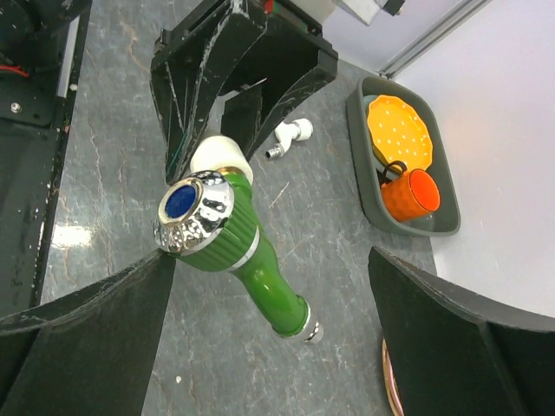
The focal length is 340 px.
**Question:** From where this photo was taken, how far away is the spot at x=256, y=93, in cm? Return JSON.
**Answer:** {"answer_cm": 22.3}

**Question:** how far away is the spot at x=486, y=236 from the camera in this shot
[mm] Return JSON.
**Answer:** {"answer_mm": 685}

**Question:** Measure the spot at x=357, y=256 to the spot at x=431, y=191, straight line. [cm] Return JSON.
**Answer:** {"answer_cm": 19.8}

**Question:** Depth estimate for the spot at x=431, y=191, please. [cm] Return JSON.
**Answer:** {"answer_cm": 65.5}

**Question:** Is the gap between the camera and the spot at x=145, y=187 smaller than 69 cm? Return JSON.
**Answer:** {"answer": true}

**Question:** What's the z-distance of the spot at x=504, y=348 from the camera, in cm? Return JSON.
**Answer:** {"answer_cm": 6.2}

